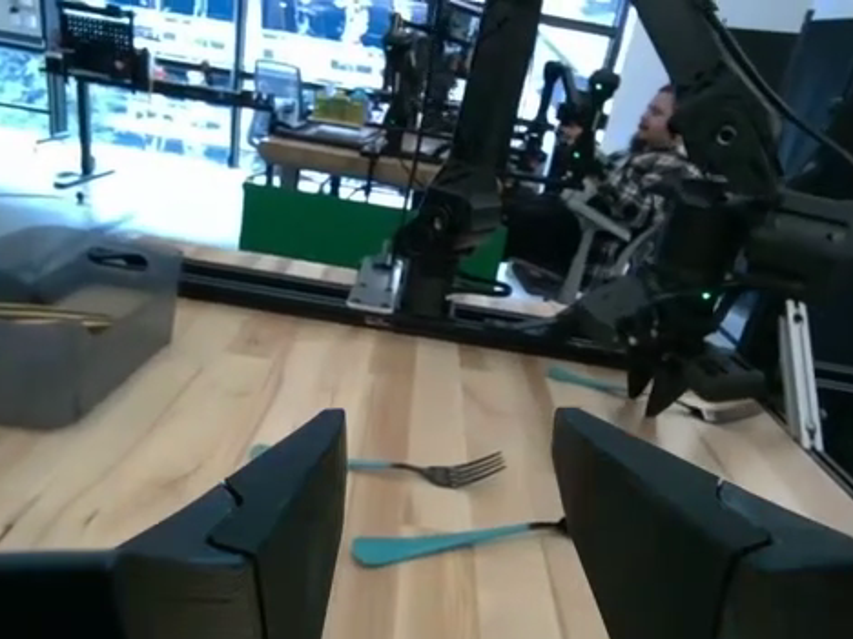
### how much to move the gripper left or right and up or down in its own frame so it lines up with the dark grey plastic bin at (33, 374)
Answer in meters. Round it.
0.24 m to the left / 0.10 m down.

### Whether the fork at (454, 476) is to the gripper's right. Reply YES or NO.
YES.

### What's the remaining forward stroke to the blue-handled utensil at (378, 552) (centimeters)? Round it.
18 cm.

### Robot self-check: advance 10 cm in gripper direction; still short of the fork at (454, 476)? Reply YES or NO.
YES.

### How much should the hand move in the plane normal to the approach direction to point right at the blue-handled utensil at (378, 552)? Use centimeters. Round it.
2 cm to the left / 18 cm down.

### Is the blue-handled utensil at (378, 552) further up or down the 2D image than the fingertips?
Down.

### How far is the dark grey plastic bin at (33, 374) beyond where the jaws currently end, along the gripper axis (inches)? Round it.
10 in.

